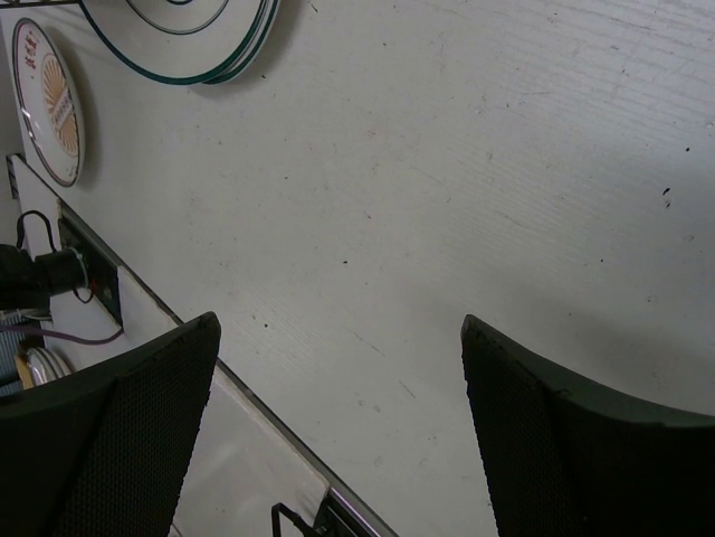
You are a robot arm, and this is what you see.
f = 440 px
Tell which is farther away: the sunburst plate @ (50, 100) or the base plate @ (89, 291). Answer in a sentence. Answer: Comparing the base plate @ (89, 291) and the sunburst plate @ (50, 100), the more distant object is the base plate.
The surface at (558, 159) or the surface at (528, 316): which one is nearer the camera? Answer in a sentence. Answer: Comparing the surface at (558, 159) and the surface at (528, 316), the smaller distance from the camera belongs to the surface at (558, 159).
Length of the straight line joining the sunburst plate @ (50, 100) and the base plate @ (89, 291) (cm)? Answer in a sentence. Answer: From the sunburst plate @ (50, 100) to the base plate @ (89, 291) it is 28 centimetres.
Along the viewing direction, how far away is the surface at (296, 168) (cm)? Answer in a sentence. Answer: By my estimate, the surface at (296, 168) is 32 centimetres from the camera.
